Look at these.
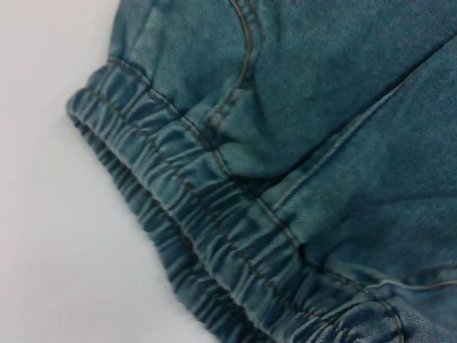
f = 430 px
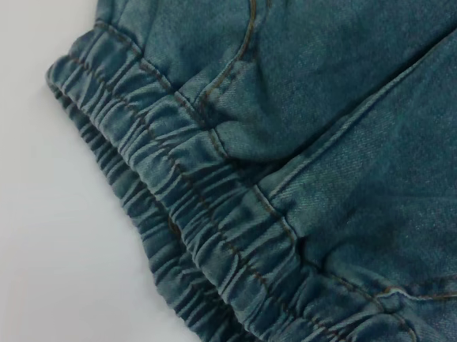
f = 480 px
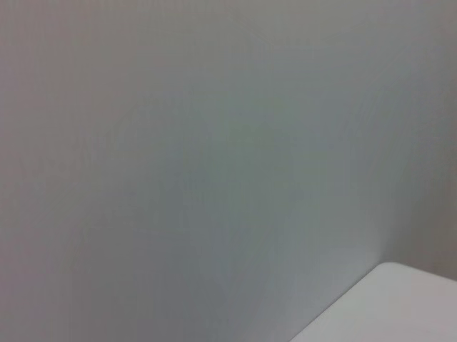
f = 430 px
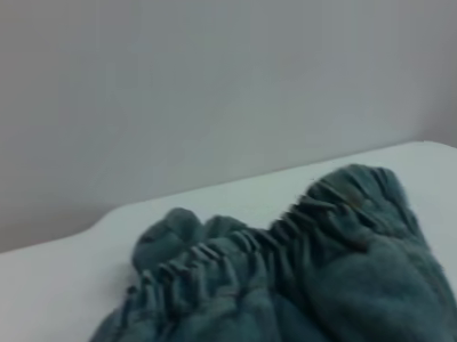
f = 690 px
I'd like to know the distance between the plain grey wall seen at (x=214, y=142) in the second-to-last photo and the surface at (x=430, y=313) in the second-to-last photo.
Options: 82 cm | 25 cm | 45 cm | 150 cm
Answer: 45 cm
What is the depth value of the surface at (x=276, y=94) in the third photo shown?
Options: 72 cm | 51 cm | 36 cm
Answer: 51 cm
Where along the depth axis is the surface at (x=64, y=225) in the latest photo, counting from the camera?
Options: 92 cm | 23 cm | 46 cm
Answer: 46 cm
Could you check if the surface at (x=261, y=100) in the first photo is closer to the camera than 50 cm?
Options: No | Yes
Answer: Yes
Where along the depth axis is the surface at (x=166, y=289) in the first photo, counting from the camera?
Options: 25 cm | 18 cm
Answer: 25 cm
